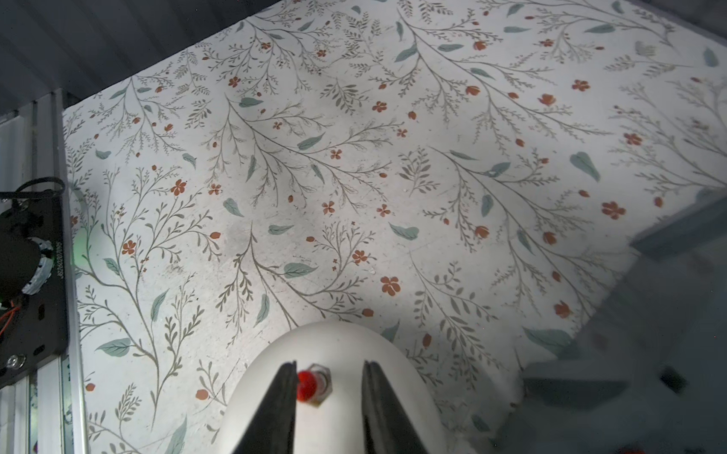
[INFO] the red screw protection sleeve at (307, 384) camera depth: 110mm.
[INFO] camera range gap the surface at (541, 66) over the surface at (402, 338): 110mm.
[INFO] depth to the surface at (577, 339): 233mm.
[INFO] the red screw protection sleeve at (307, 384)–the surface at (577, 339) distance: 217mm.
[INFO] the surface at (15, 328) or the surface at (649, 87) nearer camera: The surface at (15, 328).
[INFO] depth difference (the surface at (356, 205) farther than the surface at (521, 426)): 83mm.
